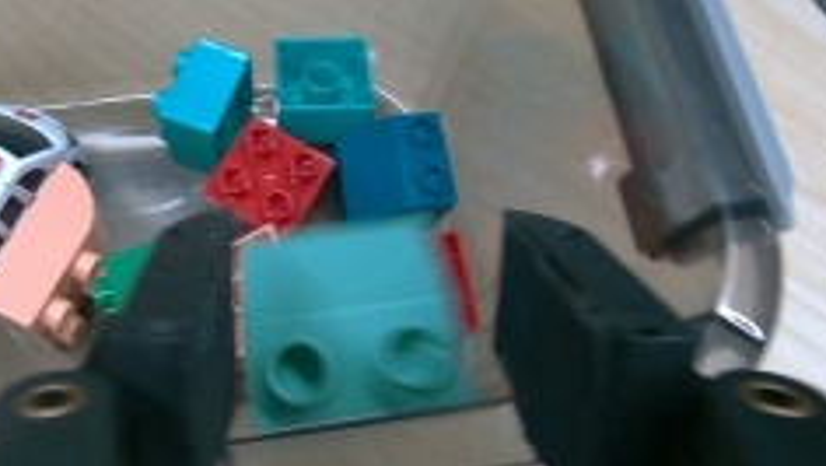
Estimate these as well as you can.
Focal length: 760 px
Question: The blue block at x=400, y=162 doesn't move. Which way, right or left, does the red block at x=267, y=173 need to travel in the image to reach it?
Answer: Right.

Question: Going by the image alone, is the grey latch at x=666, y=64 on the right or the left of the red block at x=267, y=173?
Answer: Right.

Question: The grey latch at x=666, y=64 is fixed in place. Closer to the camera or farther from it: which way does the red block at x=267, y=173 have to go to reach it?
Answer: Closer.

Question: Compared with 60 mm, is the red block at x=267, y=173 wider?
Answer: No.

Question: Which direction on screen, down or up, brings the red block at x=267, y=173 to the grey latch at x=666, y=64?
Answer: Up.

